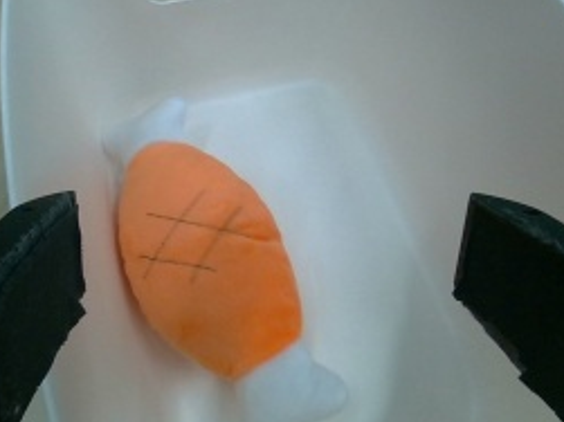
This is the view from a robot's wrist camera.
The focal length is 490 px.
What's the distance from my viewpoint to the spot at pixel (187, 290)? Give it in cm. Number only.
21.2
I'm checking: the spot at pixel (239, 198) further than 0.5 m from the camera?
no
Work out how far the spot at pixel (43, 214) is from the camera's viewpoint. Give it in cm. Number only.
8.0
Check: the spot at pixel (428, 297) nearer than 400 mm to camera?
yes
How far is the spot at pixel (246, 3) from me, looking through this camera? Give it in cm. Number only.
26.8
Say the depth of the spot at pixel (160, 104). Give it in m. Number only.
0.274
